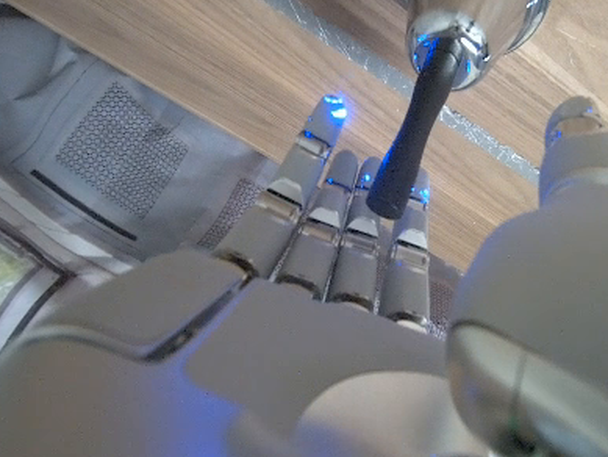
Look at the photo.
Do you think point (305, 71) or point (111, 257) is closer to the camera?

point (305, 71)

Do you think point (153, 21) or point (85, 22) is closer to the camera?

point (153, 21)

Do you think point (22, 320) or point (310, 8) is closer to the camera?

point (310, 8)

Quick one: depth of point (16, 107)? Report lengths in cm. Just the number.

46.5

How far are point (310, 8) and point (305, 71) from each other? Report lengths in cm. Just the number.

6.0

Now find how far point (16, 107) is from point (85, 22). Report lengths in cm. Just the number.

12.5

